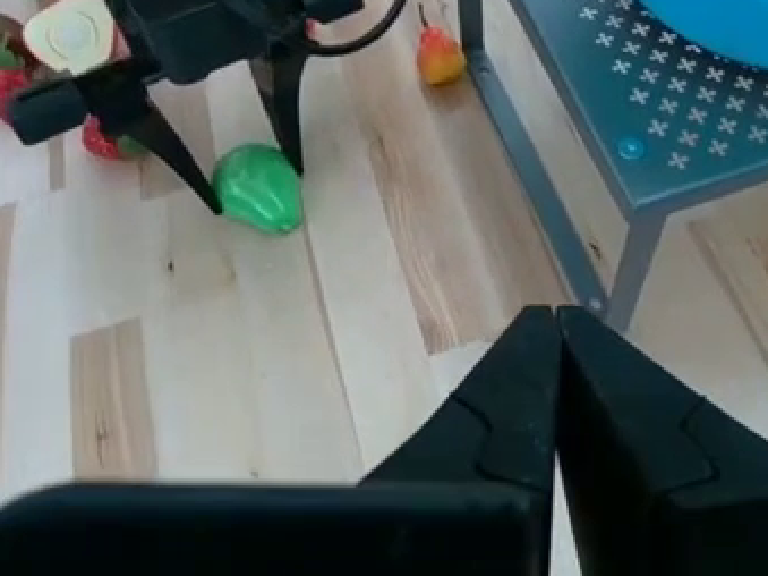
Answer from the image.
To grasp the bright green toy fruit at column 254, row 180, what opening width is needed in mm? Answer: 47 mm
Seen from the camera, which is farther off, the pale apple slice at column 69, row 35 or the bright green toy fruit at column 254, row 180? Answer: The pale apple slice
